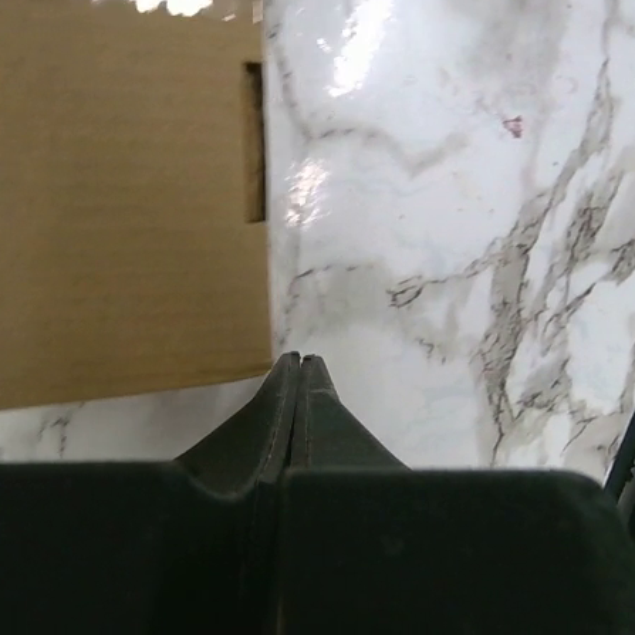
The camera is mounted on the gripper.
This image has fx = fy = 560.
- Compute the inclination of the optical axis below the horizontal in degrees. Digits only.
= 67
